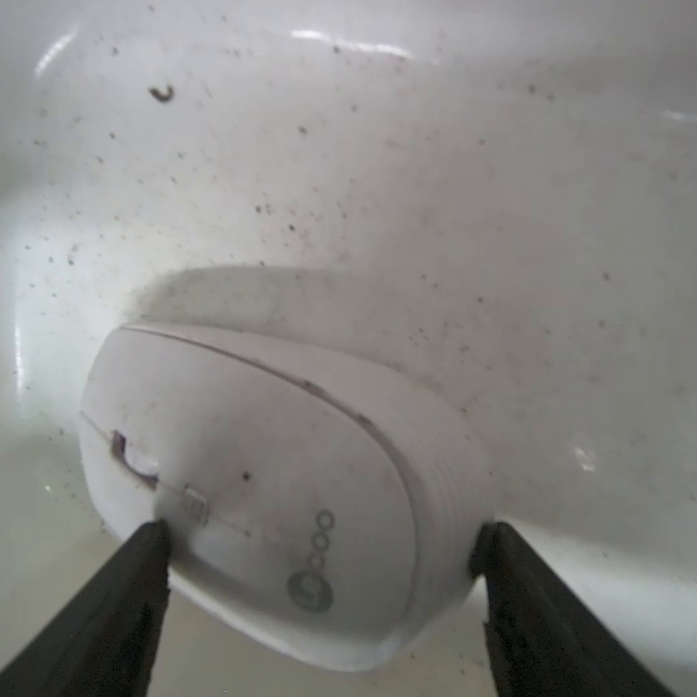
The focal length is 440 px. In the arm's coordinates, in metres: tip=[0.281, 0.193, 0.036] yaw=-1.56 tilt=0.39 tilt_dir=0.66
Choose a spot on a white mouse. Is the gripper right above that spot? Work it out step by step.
White mouse: pixel (313, 474)
Spot straight below the gripper: (328, 551)
Error right in the picture ≈ -0.001 m
Error up in the picture ≈ 0.021 m
Picture right, in the arm's axes = (cos(yaw), sin(yaw)) = (cos(-1.56), sin(-1.56)) = (0.011, -1.000)
Picture up, in the arm's axes = (-sin(yaw), cos(yaw)) = (1.000, 0.011)
Move = error right × picture right + error up × picture up = -0.001 × (0.011, -1.000) + 0.021 × (1.000, 0.011) = (0.021, 0.001) m
Target = tip + move = (0.281, 0.193) + (0.021, 0.001) = (0.302, 0.194) m
Distance to move = √(0.021² + 0.001²) = 0.021 m
Lined up (within 0.02 m)? 0.021 ≥ 0.02, so no
